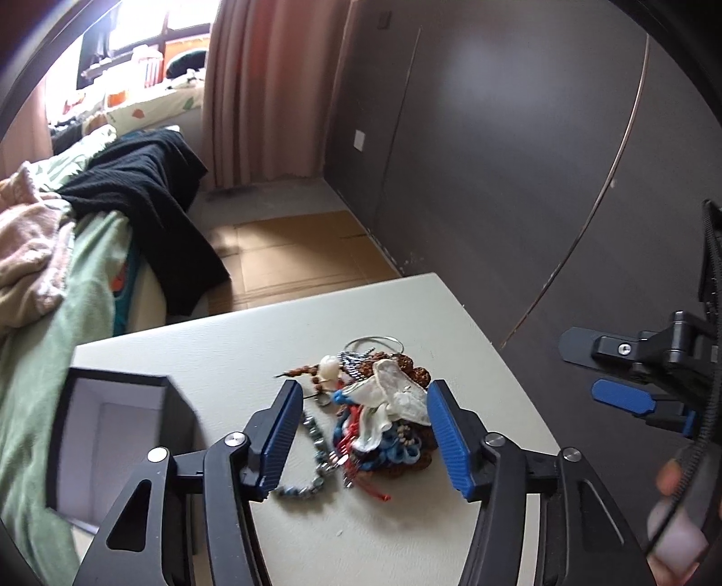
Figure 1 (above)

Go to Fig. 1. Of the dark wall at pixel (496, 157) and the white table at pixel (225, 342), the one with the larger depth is the dark wall.
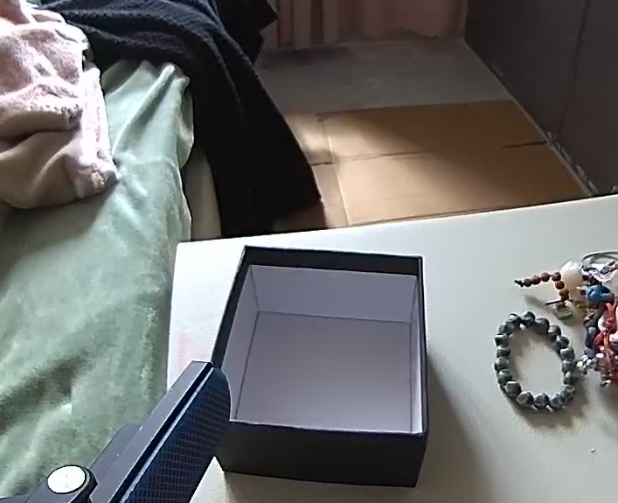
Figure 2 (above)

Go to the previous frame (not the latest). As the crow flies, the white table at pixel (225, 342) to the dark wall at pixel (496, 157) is 65.9 centimetres.
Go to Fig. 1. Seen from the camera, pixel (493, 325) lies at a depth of 66.6 centimetres.
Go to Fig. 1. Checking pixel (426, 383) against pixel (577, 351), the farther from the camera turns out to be pixel (426, 383).
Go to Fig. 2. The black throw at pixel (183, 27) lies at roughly 67.1 centimetres from the camera.
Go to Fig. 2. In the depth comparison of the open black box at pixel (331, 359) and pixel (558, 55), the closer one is the open black box at pixel (331, 359).
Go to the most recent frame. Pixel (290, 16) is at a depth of 150.5 centimetres.
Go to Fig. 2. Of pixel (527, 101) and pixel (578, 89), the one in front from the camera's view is pixel (578, 89).
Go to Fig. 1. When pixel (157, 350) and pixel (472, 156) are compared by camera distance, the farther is pixel (472, 156).
